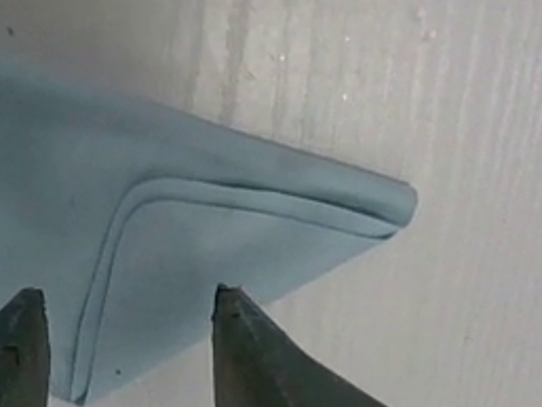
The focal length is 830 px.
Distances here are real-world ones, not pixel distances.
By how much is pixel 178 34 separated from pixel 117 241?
0.147 ft

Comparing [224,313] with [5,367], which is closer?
[5,367]

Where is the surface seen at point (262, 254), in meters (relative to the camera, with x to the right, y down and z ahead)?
(-0.002, 0.010, 0.178)

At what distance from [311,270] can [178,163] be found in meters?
0.04

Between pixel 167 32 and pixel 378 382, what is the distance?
91 mm

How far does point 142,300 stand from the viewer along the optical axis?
17.8 centimetres

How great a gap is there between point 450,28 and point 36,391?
0.345 feet

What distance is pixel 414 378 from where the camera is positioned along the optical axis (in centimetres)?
19.3

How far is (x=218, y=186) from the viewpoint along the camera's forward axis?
0.17 metres

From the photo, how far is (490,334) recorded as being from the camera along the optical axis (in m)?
0.19

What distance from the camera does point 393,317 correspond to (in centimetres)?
18.7

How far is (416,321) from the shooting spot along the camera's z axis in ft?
0.62

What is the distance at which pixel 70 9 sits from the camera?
0.513 ft

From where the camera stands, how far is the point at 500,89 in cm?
17.5

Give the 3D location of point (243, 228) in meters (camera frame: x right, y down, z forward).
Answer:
(-0.006, 0.005, 0.175)

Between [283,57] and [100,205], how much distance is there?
4.8 cm

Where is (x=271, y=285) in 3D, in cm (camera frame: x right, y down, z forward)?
(-0.1, 1.7, 18.0)

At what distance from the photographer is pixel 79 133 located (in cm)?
16.3

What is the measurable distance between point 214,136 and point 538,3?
0.225 feet
